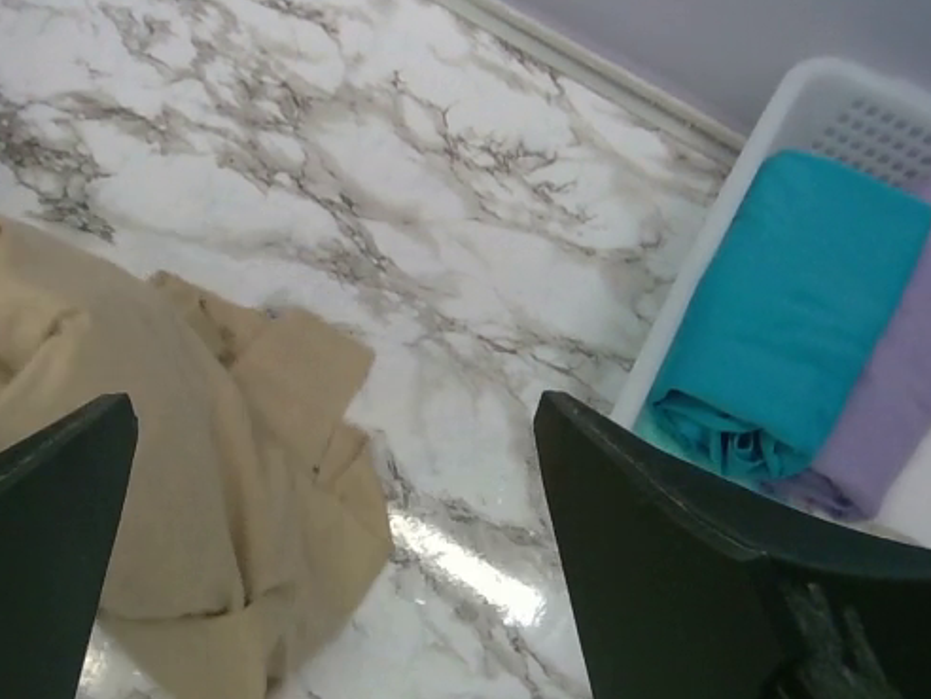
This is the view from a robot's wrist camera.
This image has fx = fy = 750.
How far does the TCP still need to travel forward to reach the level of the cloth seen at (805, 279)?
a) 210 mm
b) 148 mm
a
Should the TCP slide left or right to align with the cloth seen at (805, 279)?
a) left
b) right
b
